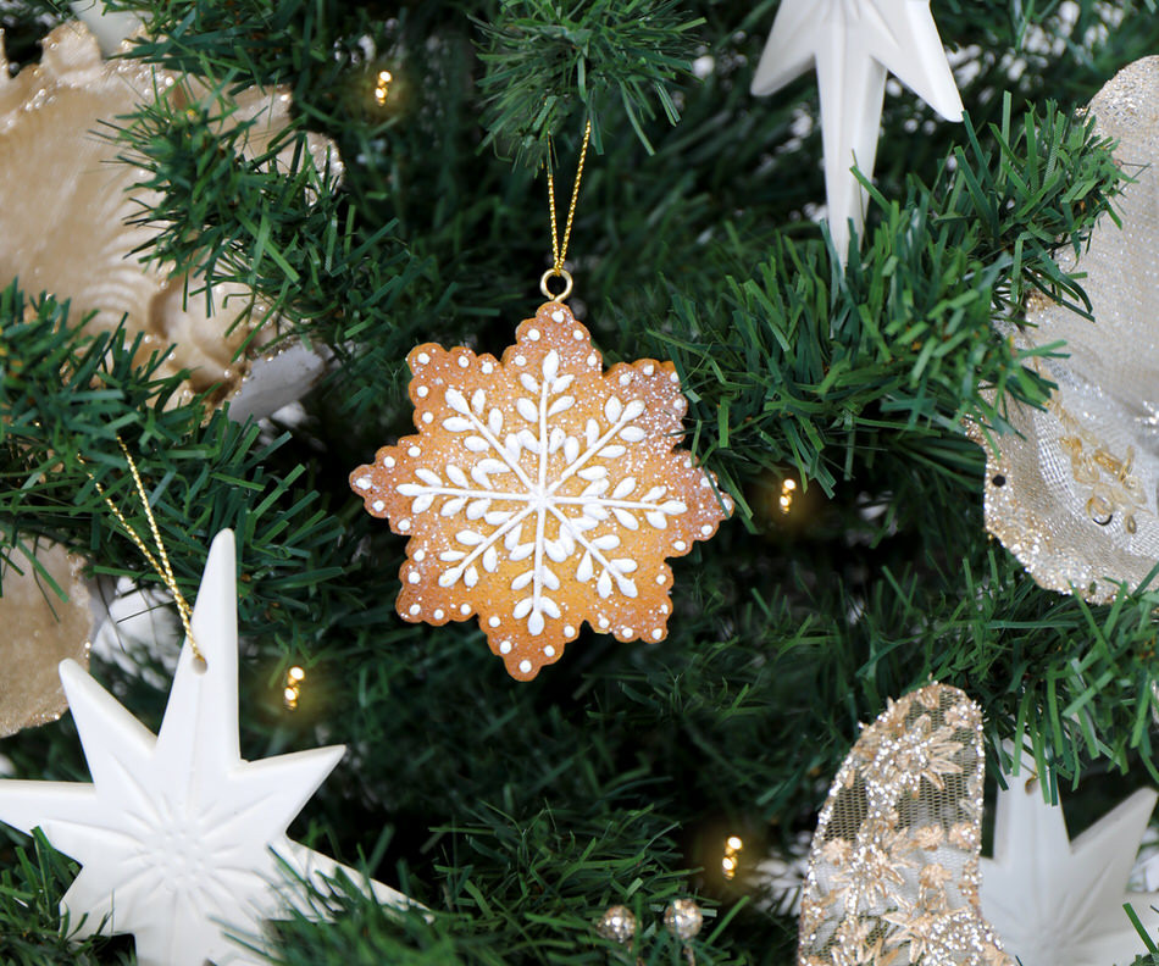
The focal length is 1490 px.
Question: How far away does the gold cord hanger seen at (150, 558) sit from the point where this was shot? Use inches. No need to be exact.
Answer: 13 in

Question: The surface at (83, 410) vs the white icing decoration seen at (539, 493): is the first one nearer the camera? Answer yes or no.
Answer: Yes

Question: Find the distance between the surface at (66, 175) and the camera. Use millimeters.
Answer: 341 mm

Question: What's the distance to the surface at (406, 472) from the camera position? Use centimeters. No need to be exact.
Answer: 34 cm

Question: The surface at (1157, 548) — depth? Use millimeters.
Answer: 327 mm

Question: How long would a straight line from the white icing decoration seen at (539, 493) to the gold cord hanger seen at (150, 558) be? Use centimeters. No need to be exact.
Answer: 9 cm

